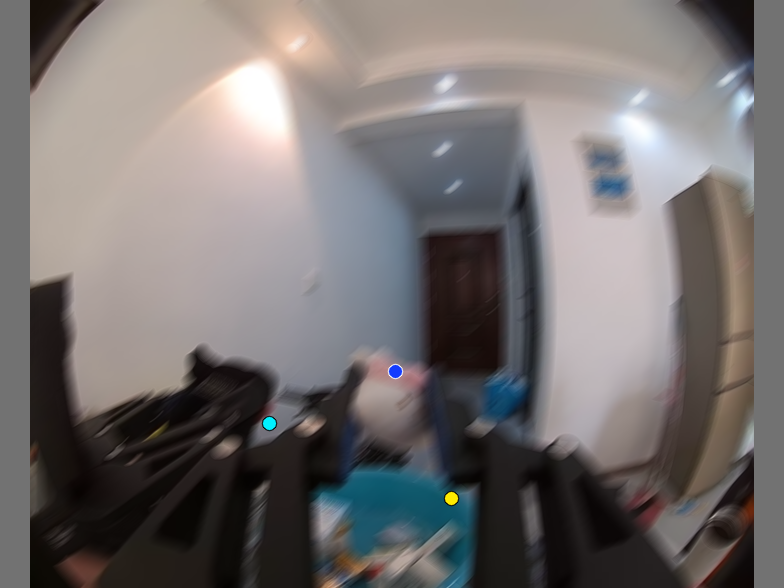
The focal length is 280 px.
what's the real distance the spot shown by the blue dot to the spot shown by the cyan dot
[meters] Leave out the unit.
1.23

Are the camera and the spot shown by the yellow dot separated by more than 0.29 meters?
yes

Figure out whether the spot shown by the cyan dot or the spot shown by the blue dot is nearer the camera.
spot shown by the blue dot

